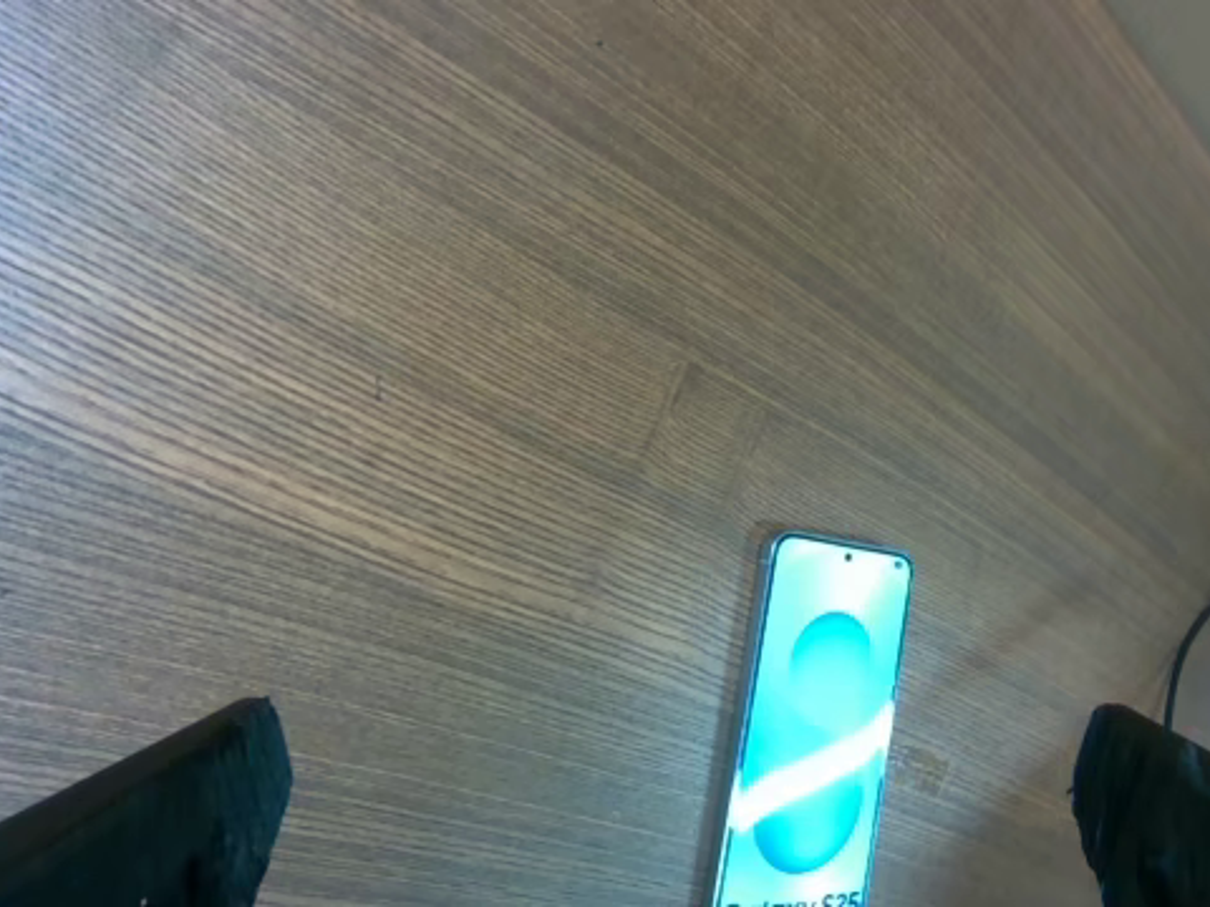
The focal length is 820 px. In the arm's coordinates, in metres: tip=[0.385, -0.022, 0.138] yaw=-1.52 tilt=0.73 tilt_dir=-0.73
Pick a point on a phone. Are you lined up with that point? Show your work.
Phone: at (835, 583)
Going straight down, the gripper lands at: (394, 591)
Gap right in the picture ≈ 0.155 m
Gap up in the picture ≈ -0.006 m
Picture right, in the arm's axes = (cos(yaw), sin(yaw)) = (cos(-1.52), sin(-1.52)) = (0.051, -0.999)
Picture up, in the arm's axes = (-sin(yaw), cos(yaw)) = (0.999, 0.051)
Move = gap right × picture right + gap up × picture up = 0.155 × (0.051, -0.999) + (-0.006) × (0.999, 0.051) = (0.002, -0.155) m
New position = tip + move = (0.385, -0.022) + (0.002, -0.155) = (0.387, -0.177) m
Distance to move = √(0.002² + (-0.155)²) = 0.155 m
Lined up (within 0.02 m)? 0.155 ≥ 0.02, so no
